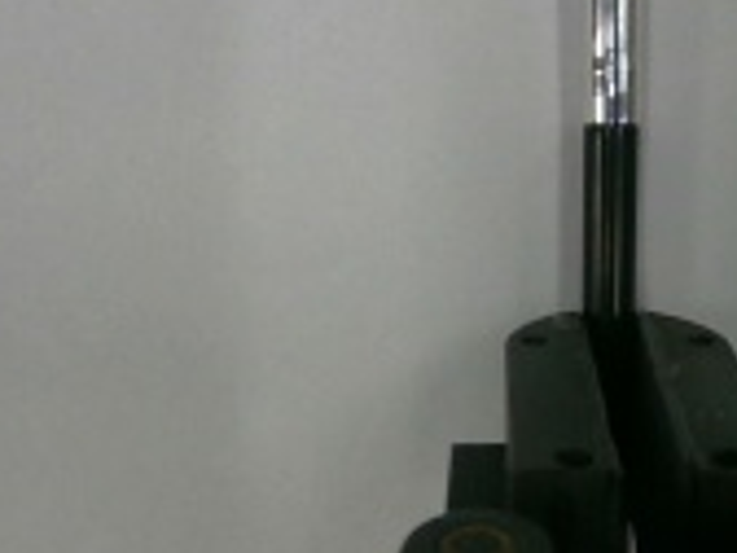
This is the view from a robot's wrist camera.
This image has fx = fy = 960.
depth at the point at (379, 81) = 11 centimetres
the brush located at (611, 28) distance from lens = 10 centimetres
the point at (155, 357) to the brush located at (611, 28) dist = 6 centimetres
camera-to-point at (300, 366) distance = 11 centimetres
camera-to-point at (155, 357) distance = 11 centimetres
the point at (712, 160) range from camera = 10 centimetres
